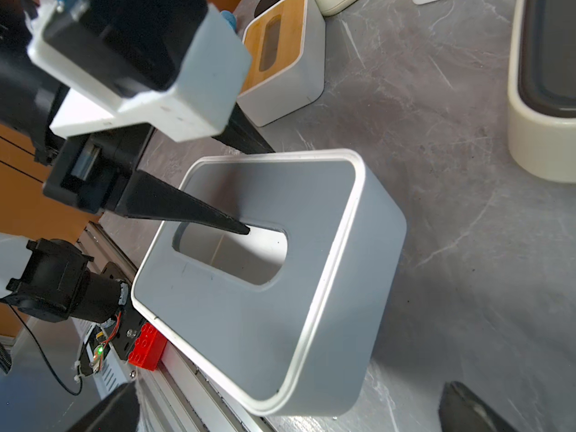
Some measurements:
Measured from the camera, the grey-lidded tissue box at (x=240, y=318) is 163 millimetres away.
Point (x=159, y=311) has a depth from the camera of 210 millimetres.
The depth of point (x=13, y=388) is 568 millimetres.
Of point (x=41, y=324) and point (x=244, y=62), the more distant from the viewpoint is point (x=41, y=324).
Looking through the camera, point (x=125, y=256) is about 558 millimetres away.
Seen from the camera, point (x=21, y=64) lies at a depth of 135 millimetres.
